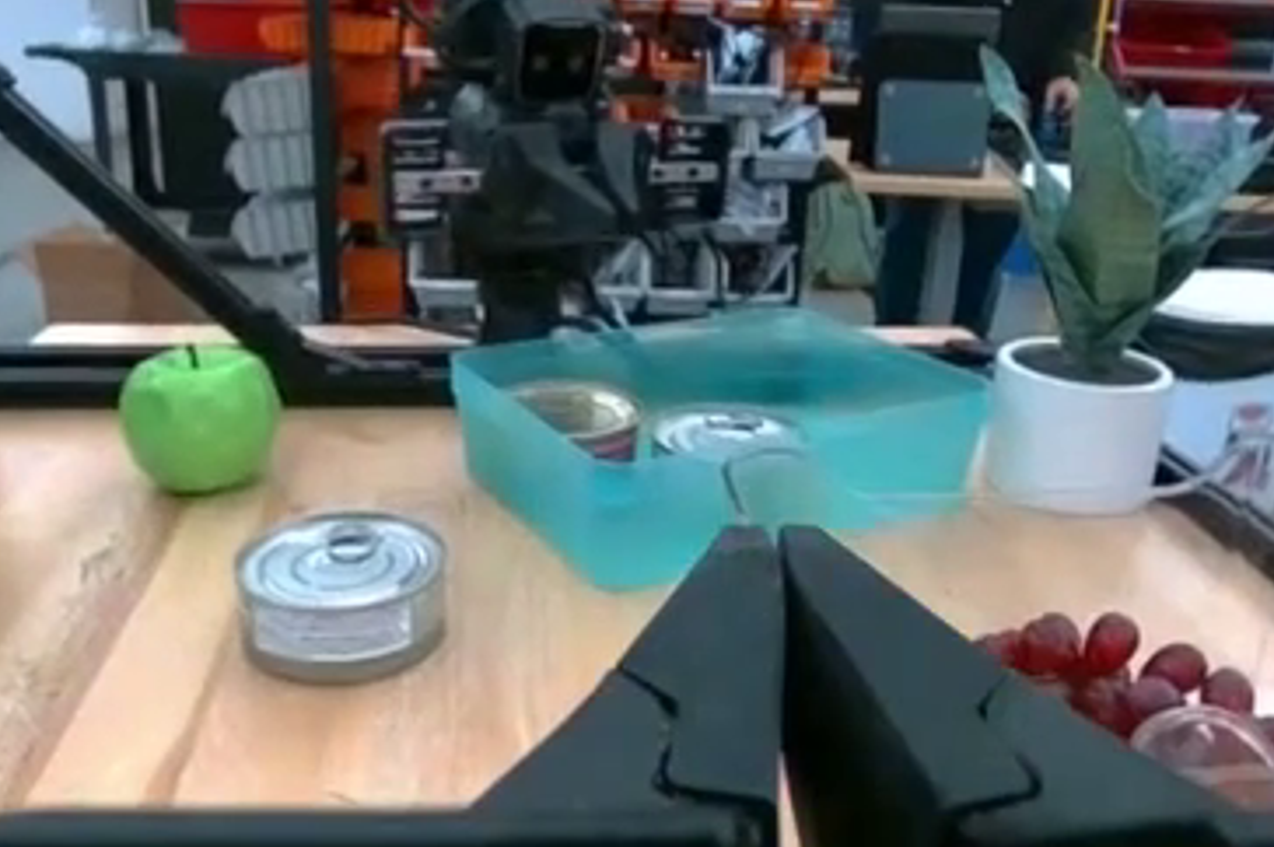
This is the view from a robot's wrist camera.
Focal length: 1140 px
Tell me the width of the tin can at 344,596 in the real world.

3.0 inches

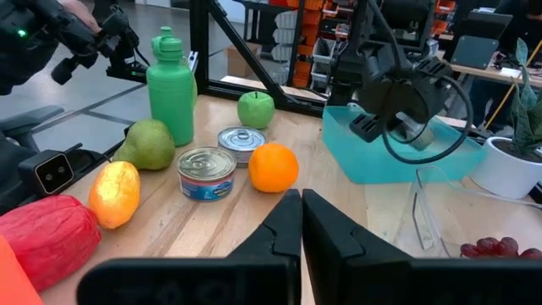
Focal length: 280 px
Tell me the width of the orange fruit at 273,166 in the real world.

2.9 inches

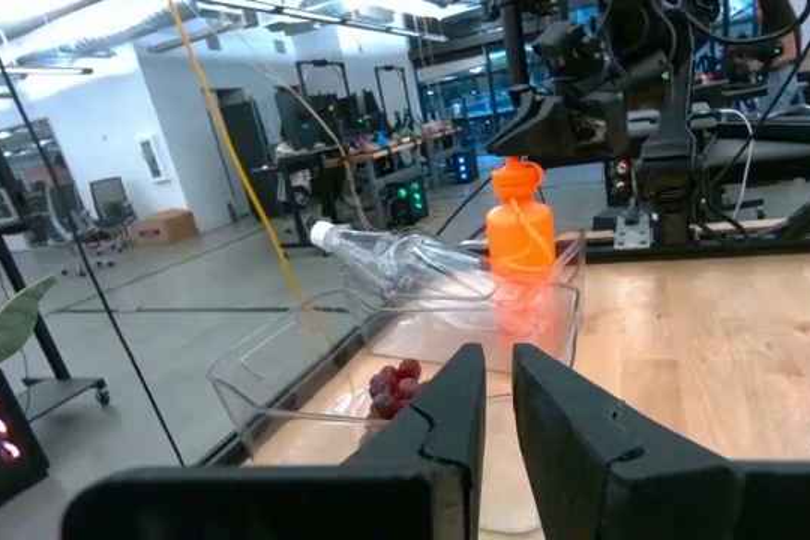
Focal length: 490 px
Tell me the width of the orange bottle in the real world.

2.8 inches

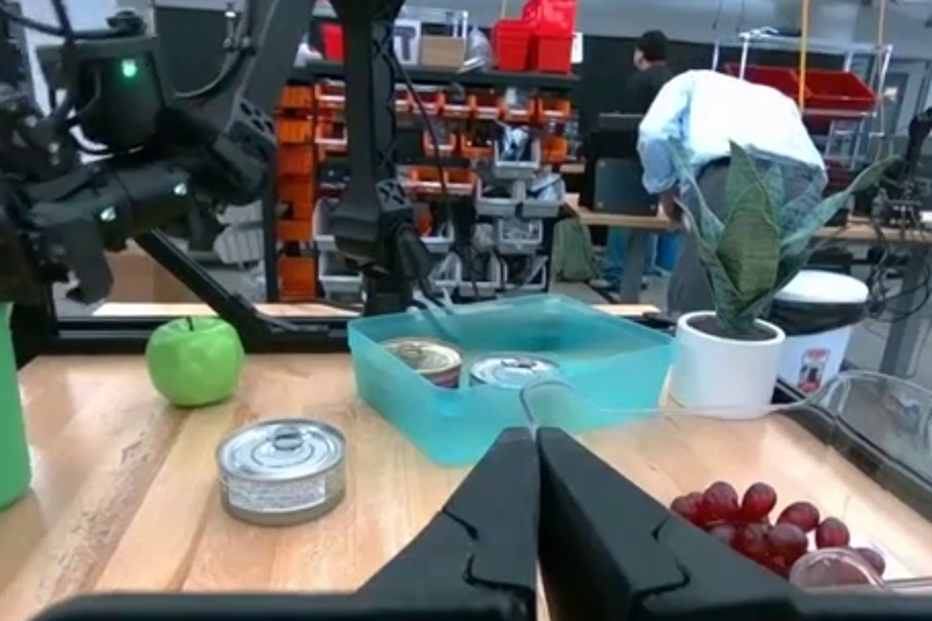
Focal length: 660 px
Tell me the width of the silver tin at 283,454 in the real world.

3.1 inches

